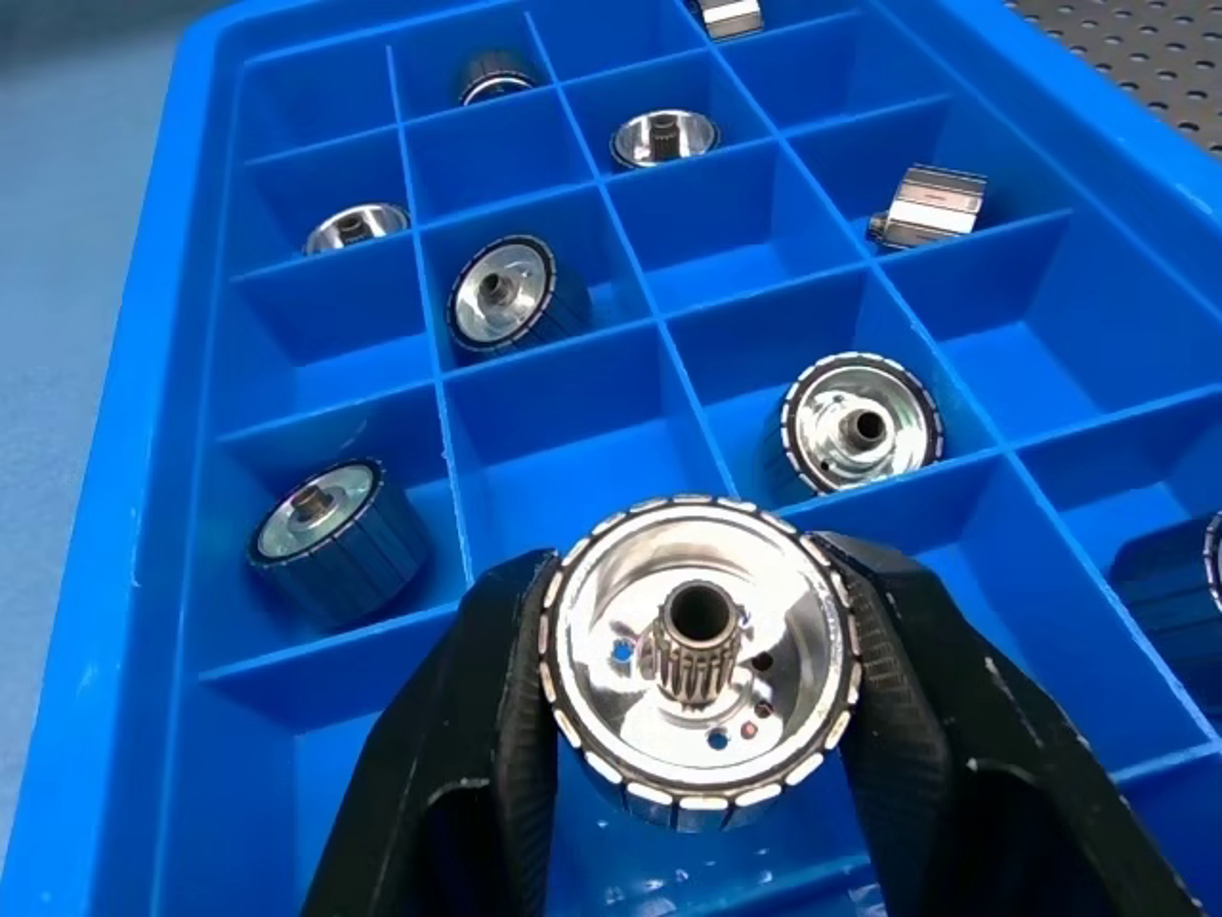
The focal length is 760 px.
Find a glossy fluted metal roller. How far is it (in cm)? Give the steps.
Pixel: (701, 669)
Edges: (598, 528), (799, 783)
Span in the image = sqrt((799 - 598)^2 + (783 - 528)^2) = 325 px
True span ≈ 3.8 cm
Distance from the camera = focal length * true span / span in the image = 760 * 3.8 / 325 = 8.9 cm
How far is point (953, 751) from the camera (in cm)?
6.5
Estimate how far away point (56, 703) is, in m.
0.108
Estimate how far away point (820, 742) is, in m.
0.084
